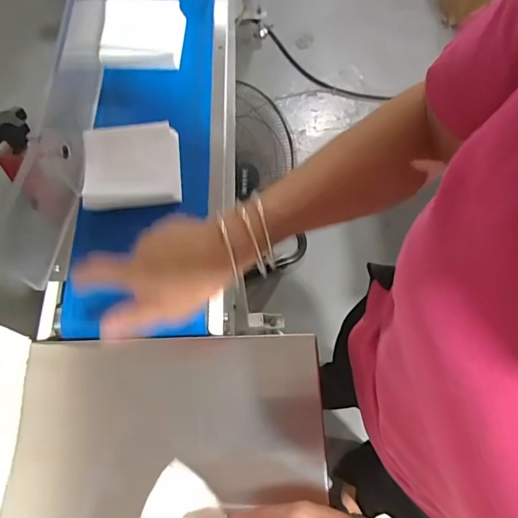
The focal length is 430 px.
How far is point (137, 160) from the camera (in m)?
0.49
